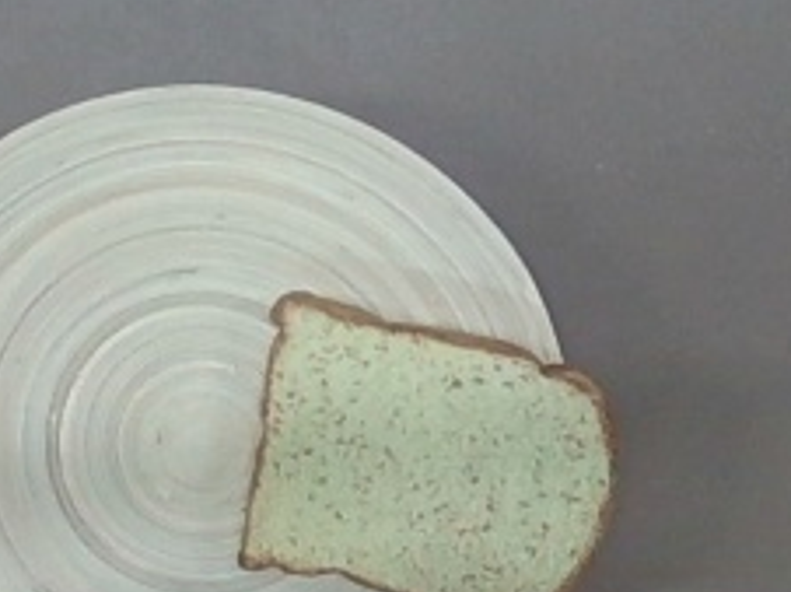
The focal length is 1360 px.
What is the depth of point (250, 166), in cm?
53.4
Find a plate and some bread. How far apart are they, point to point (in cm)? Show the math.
Plate: at (50, 383), depth ≈ 56.6 cm
Bread: at (432, 460), depth ≈ 53.4 cm
Difference across the image ≈ 15.8 cm
Depth difference = 56.6 - 53.4 = 3.2 cm
Total distance = sqrt(difference across the image^2 + depth difference^2) = sqrt(15.8^2 + 3.2^2) = 16.1 cm
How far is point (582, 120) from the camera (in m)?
0.56
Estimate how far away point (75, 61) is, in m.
0.55
